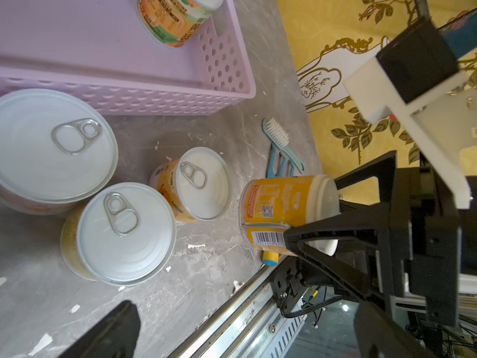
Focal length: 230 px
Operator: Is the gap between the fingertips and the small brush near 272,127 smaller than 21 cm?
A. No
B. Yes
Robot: A
